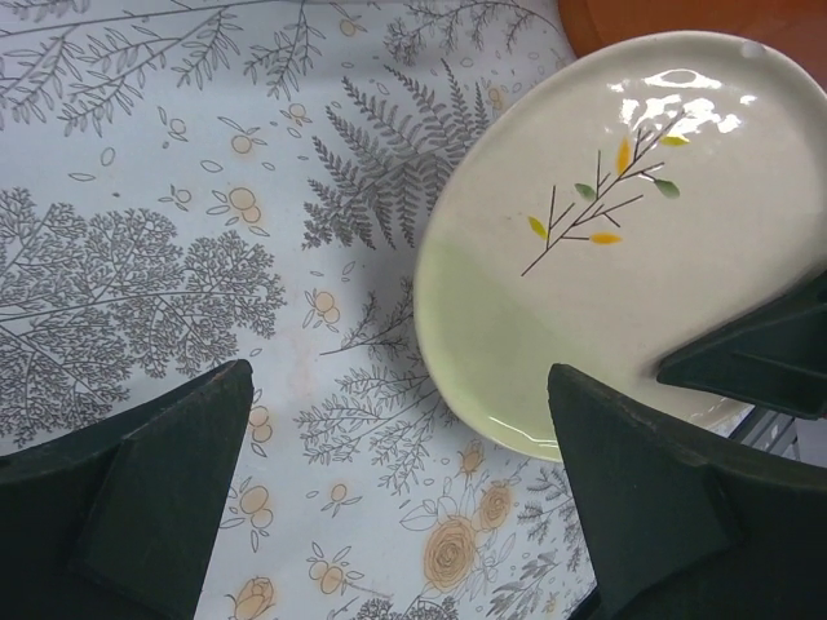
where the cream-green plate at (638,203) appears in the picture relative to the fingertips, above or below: Above.
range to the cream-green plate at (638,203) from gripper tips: 0.141 meters.
